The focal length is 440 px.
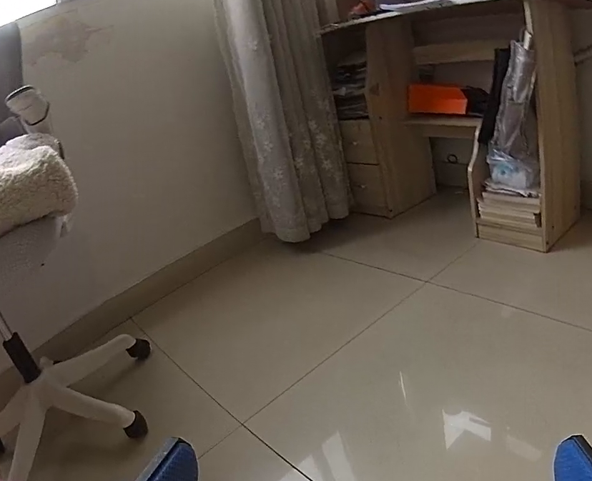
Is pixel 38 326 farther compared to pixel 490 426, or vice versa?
pixel 38 326

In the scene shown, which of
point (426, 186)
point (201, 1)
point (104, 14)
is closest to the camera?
point (104, 14)

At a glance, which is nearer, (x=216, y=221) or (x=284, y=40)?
(x=284, y=40)

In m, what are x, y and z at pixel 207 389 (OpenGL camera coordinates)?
(-0.208, -0.325, -0.945)

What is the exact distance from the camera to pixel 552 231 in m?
1.085

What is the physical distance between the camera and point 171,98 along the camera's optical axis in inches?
55.35

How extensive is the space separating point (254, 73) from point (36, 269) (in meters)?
0.838

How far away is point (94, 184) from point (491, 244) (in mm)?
1228

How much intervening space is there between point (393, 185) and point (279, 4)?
748 millimetres

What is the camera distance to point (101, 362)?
3.398 ft

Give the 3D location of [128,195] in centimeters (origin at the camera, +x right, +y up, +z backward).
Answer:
(-55.0, 16.2, -137.2)

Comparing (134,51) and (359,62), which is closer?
(134,51)

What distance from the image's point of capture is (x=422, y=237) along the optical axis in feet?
4.418

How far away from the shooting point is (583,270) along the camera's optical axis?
95.6 cm

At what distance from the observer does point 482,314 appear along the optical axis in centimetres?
91.8

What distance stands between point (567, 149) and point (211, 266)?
48.15 inches

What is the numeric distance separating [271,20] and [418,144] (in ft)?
2.351

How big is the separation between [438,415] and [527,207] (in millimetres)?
689

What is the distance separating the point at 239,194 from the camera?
5.305ft

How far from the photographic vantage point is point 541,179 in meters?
1.010

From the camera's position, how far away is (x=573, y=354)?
0.716m

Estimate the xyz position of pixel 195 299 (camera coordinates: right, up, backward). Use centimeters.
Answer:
(-32.2, -17.6, -137.6)

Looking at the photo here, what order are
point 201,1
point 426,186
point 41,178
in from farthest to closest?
point 426,186 → point 201,1 → point 41,178
